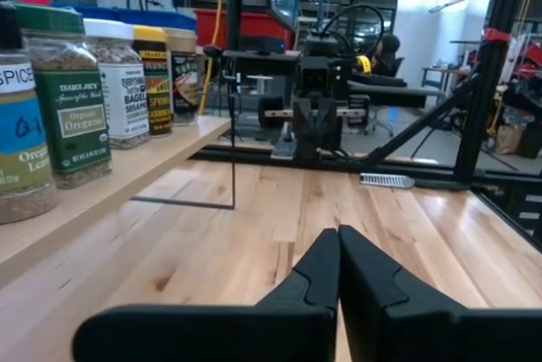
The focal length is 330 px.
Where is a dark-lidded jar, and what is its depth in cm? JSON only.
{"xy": [19, 189], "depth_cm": 17.0}
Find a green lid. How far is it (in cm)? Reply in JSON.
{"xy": [40, 18], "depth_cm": 18.4}
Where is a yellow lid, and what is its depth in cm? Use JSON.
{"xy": [146, 33], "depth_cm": 31.2}
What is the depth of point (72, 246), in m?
0.405
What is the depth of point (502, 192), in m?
0.773
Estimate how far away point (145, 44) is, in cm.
31.4
